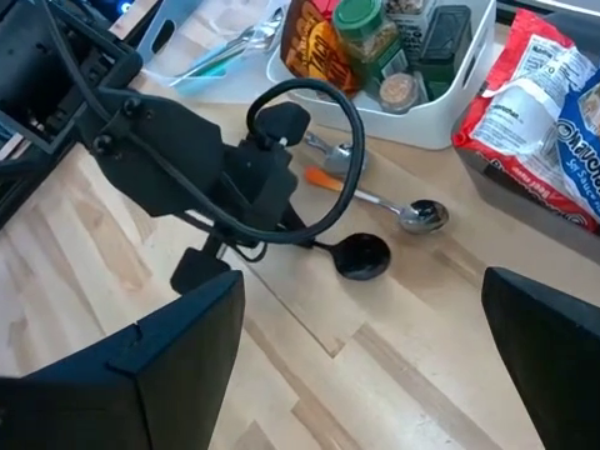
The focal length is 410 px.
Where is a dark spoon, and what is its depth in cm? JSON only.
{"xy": [359, 254], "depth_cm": 37.3}
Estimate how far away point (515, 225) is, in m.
0.335
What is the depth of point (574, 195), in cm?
26.6
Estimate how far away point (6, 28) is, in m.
0.241
